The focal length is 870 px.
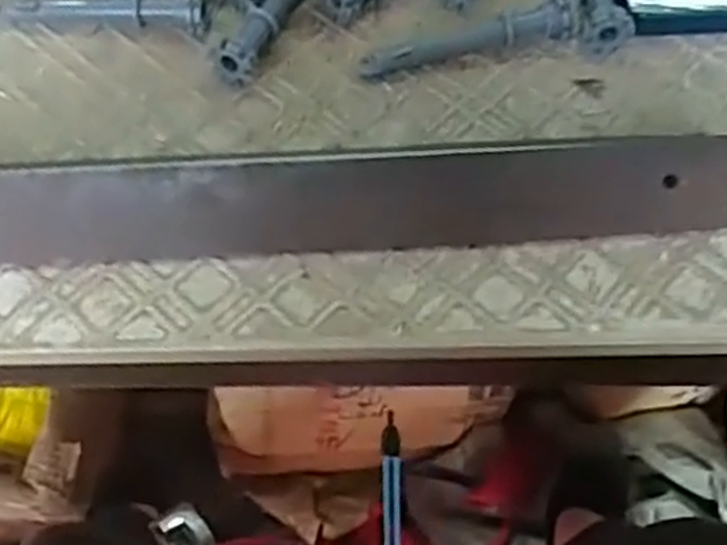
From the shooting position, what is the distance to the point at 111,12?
384 millimetres

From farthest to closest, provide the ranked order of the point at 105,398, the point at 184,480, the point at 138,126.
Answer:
the point at 184,480 > the point at 105,398 > the point at 138,126

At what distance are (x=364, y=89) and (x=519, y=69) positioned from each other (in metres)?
0.07

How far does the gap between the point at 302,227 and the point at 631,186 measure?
4.94 inches

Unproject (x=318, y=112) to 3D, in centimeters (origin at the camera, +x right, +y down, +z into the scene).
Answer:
(-1.9, -6.7, 36.4)

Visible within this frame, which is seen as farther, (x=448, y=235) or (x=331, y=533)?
(x=331, y=533)

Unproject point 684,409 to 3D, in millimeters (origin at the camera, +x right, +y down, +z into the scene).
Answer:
(331, 141, 904)

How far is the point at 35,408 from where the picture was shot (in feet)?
2.98

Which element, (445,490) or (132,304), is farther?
(445,490)

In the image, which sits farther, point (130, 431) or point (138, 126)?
point (130, 431)

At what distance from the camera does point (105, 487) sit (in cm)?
95.6

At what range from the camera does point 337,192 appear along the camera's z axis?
1.062 ft

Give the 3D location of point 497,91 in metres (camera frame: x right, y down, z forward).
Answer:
(0.057, -0.078, 0.372)

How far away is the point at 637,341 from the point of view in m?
0.31

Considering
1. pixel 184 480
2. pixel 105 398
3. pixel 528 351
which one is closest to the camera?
pixel 528 351

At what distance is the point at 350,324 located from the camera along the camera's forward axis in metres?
0.31

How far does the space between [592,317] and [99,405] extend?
0.72 m

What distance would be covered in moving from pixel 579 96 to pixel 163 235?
0.600 ft

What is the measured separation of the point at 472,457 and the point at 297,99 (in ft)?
2.27

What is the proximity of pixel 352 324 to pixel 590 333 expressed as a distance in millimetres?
85

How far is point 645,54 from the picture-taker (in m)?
0.39

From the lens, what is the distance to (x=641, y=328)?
314mm

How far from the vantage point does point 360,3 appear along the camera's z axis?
0.38m
